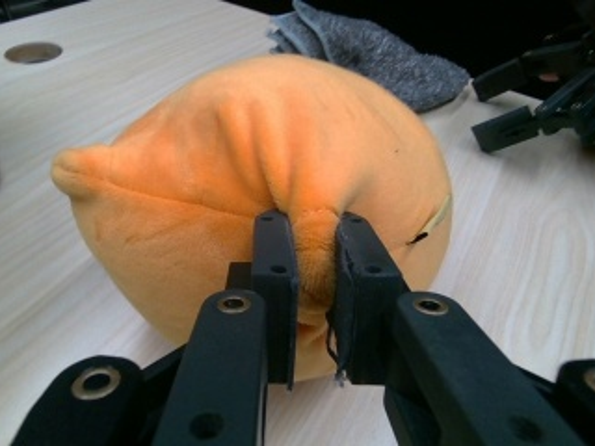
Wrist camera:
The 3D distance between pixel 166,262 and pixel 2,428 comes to 10.4 centimeters.
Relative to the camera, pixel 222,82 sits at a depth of 13.0 centimeters.
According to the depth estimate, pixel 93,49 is 38.1 centimeters from the camera.
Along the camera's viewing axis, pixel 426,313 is 7.1 centimeters out.
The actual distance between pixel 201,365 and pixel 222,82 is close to 9.9 centimeters.
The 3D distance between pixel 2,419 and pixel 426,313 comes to 17.0 centimeters.
